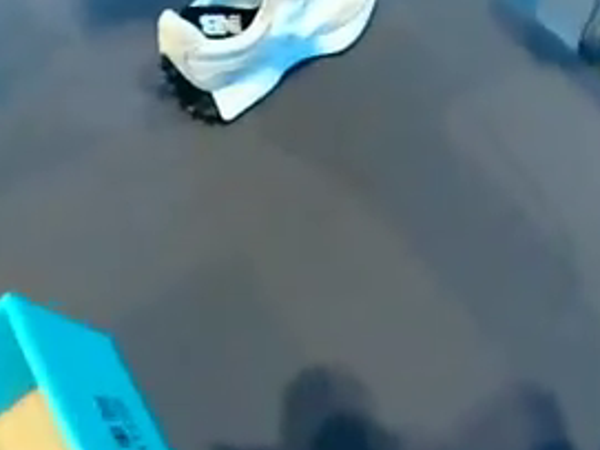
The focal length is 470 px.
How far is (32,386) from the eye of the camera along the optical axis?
0.36 meters

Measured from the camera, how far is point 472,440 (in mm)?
336

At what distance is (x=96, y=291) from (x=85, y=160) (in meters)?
0.16

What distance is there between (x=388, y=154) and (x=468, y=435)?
25.6 cm

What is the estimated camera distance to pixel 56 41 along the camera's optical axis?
0.58m

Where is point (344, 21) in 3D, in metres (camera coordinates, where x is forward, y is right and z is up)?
(0.480, 0.062, 0.222)

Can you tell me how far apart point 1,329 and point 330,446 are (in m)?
0.27

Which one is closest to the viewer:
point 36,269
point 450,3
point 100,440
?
point 100,440

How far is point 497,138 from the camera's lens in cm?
44.7

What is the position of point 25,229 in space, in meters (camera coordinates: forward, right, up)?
(0.451, -0.295, 0.007)

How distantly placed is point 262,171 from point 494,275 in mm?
232

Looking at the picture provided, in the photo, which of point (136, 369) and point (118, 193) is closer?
point (136, 369)

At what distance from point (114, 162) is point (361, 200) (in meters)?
0.26

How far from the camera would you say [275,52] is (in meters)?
0.45

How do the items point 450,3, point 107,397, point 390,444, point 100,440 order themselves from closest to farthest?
point 100,440, point 107,397, point 390,444, point 450,3

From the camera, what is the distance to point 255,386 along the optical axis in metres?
0.36

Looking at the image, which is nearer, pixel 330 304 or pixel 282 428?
pixel 282 428

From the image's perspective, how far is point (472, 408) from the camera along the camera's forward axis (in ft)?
1.14

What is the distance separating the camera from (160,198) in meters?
0.45

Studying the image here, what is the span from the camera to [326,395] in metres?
0.36

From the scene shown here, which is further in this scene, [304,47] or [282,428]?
[304,47]

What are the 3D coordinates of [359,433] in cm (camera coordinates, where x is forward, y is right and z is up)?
(34.4, 5.4, -15.8)

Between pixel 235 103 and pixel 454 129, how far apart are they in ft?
0.72
